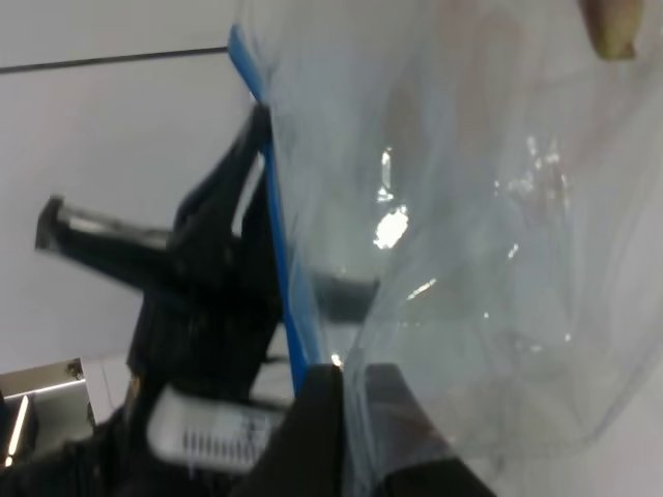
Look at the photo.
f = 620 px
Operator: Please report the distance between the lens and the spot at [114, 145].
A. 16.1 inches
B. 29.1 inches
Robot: B.
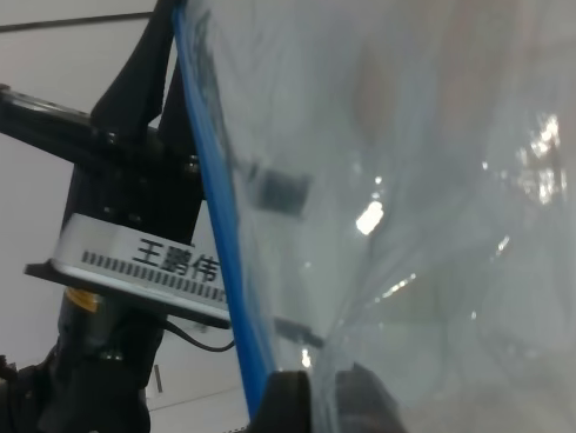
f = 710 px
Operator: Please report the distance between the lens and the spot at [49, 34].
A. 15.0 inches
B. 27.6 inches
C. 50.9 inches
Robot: B.
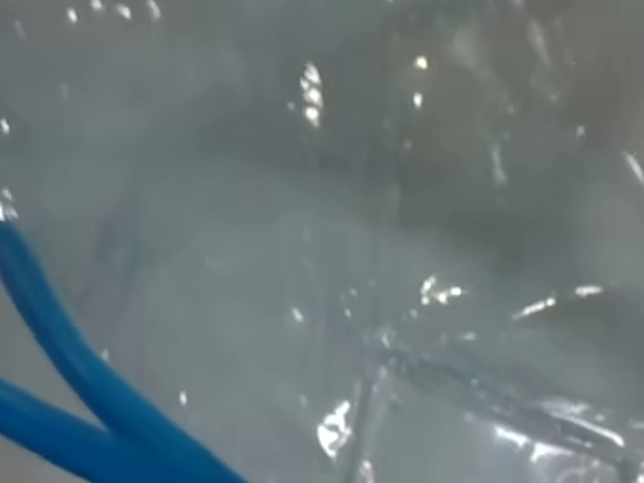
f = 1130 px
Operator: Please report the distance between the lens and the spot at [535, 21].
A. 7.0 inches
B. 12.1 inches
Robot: A.
